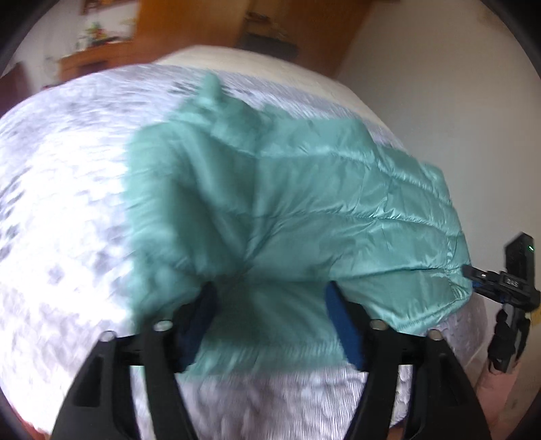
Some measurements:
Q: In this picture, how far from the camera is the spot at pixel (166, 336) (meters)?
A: 0.062 meters.
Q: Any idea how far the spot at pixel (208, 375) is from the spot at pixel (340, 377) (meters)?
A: 0.119 meters.
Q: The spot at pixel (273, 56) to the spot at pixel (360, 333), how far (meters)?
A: 1.814 meters.
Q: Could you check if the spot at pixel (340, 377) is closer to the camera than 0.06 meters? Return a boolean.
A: False
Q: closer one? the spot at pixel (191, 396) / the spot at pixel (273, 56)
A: The spot at pixel (191, 396).
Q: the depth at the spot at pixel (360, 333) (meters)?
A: 0.068 meters.
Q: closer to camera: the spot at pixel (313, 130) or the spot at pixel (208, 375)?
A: The spot at pixel (208, 375).
